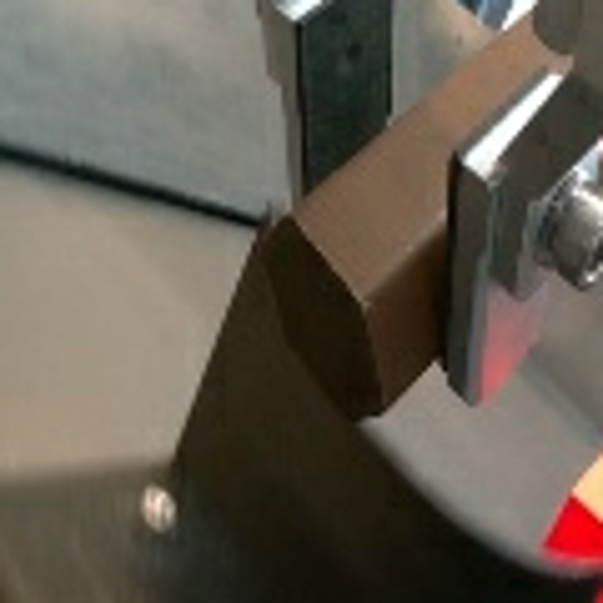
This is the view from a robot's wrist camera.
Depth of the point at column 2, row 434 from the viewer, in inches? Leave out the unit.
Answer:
8.8
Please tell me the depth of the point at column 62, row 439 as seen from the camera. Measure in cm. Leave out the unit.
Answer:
23.6
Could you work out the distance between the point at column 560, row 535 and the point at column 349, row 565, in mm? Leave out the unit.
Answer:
113
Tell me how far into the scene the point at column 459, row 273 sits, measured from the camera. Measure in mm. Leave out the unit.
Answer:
121
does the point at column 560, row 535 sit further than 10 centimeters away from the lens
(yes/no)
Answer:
Yes
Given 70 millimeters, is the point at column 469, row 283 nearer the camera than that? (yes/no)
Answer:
No
